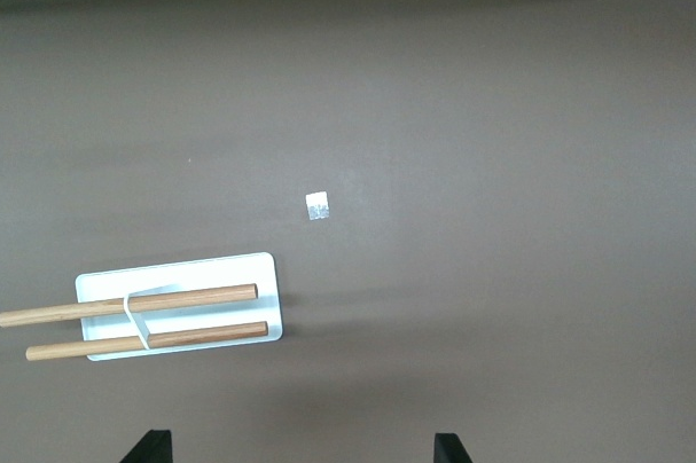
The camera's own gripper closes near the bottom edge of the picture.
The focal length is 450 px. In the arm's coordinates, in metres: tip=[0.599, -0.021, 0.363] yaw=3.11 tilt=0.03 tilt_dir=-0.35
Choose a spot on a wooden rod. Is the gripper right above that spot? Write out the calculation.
Wooden rod: pixel (233, 293)
Going straight down, the gripper lands at: (333, 300)
Offset right in the image ≈ -0.087 m
Offset up in the image ≈ 0.025 m
Image right, in the arm's axes = (cos(yaw), sin(yaw)) = (cos(3.11), sin(3.11)) = (-1.000, 0.032)
Image up, in the arm's axes = (-sin(yaw), cos(yaw)) = (-0.032, -1.000)
Move = offset right × image right + offset up × image up = -0.087 × (-1.000, 0.032) + 0.025 × (-0.032, -1.000) = (0.086, -0.028) m
Goal = tip + move = (0.599, -0.021) + (0.086, -0.028) = (0.685, -0.049) m
Distance to move = √(0.086² + (-0.028)²) = 0.090 m
Lined up (within 0.02 m)? 0.090 ≥ 0.02, so no
